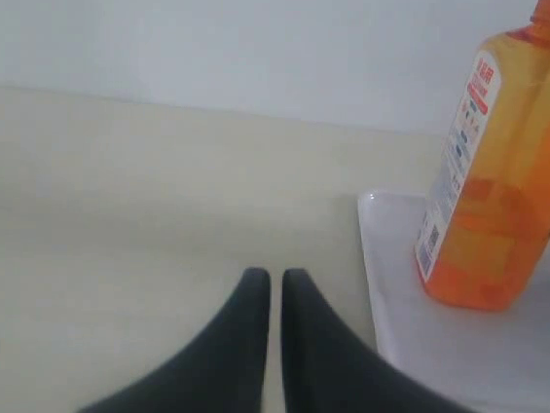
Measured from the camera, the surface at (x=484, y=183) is 0.338 m away.
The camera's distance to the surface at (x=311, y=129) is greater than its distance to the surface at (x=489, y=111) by 0.346 m.
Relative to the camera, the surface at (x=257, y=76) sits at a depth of 0.633 m.
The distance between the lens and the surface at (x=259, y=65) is 0.624 m.
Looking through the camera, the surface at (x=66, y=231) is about 0.426 m away.
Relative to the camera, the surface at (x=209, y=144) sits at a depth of 0.591 m.
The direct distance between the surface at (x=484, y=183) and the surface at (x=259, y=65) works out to 0.372 m.
